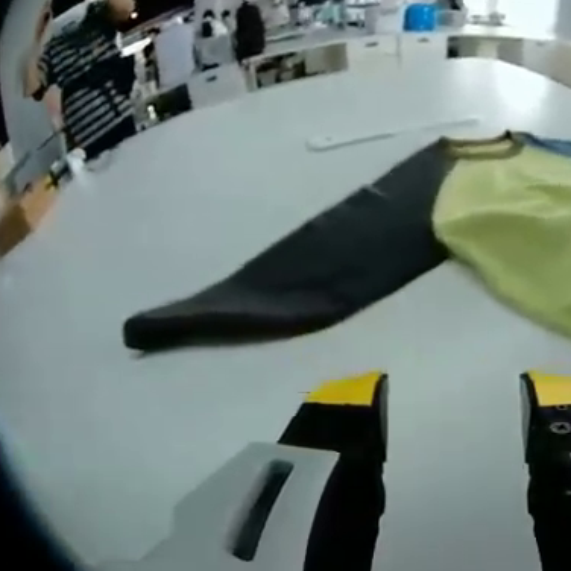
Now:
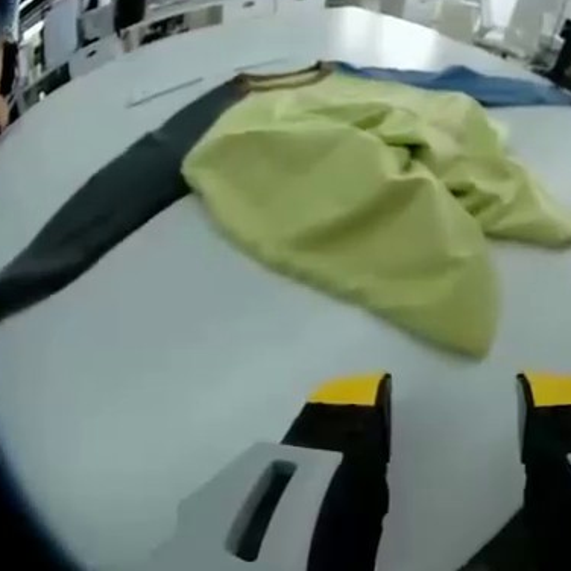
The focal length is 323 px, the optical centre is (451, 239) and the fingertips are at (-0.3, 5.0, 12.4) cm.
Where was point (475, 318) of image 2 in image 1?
out of view
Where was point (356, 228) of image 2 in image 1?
out of view
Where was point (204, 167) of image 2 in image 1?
[466, 239]
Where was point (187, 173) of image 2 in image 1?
[450, 242]
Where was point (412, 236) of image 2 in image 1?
out of view
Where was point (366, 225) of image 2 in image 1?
out of view
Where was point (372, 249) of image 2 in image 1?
out of view
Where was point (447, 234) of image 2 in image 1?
out of view
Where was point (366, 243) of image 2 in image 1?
out of view
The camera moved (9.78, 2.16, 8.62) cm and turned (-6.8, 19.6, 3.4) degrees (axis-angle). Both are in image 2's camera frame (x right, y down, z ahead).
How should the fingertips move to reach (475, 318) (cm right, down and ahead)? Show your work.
Same point in image 1: out of view, so can't triangulate
Estimated depth: about 16.6 cm
Right of the camera: about 1.3 cm
Down from the camera: about 4.2 cm
From the fingertips = (right, down, depth) - fingertips = (1.3, 4.2, 16.6) - (-0.3, 5.0, 12.4) = (1.6, -0.8, 4.2) cm
Between the fingers? no
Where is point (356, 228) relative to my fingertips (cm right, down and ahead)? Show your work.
Same point in image 1: out of view, so can't triangulate
Estimated depth: about 17.4 cm
Right of the camera: about -5.3 cm
Down from the camera: about -0.6 cm
From the fingertips = (right, down, depth) - fingertips = (-5.3, -0.6, 17.4) - (-0.3, 5.0, 12.4) = (-5.0, -5.6, 5.0) cm
Between the fingers? no
